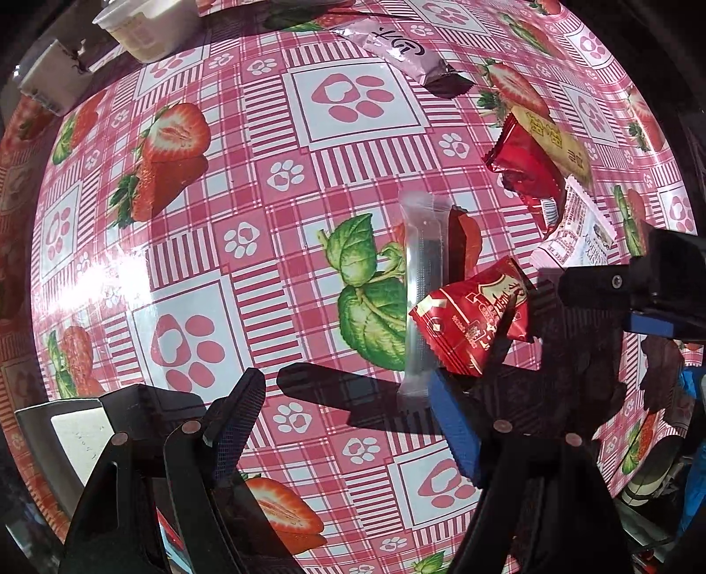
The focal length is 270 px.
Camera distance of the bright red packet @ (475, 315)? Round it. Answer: approximately 10 cm
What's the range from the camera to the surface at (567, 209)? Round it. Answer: approximately 12 cm
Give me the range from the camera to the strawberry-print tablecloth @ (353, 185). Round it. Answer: approximately 13 cm
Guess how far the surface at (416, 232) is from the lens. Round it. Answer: approximately 12 cm
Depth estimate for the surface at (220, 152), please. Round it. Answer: approximately 12 cm
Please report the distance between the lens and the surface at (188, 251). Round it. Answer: approximately 12 cm
